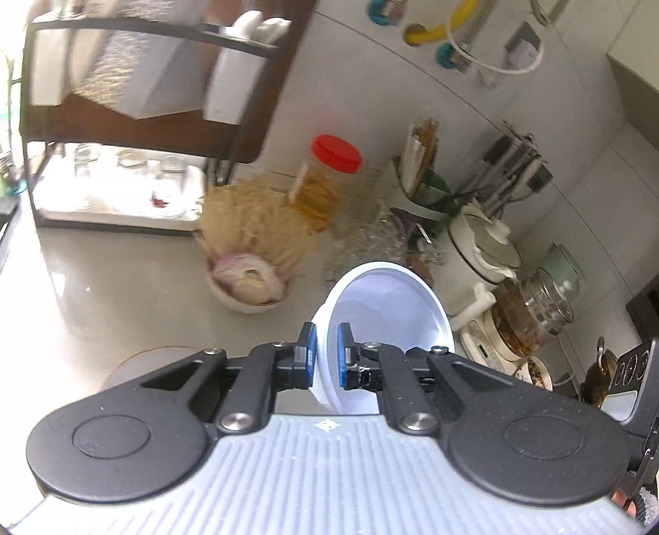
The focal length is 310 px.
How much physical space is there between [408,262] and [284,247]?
17.5 centimetres

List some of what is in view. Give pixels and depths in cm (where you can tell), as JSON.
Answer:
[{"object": "red-lidded jar", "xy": [325, 181], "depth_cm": 52.0}, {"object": "bowl", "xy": [387, 304], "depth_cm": 21.3}, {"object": "desk", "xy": [103, 287], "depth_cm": 31.6}, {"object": "dish rack", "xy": [136, 124]}]

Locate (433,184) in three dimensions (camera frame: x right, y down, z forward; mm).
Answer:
(232, -165, 650)

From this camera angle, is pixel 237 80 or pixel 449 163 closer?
pixel 237 80

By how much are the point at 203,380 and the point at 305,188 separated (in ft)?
1.597

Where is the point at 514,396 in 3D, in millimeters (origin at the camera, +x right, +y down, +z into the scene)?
(47, 35, 63)

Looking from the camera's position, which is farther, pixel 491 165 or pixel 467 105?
pixel 491 165

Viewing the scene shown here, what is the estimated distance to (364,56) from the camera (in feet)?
1.416

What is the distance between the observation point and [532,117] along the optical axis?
604 millimetres

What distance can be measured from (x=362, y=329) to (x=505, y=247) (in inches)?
19.35

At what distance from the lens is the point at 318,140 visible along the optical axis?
49.5cm

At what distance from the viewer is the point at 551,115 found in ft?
1.994

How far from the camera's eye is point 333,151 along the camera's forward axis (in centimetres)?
49.0

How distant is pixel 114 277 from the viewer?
1.095 ft

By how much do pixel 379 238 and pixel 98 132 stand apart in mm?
439

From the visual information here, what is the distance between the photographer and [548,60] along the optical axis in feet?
1.544

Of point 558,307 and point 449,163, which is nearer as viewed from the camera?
point 558,307

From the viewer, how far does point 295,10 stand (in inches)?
12.67
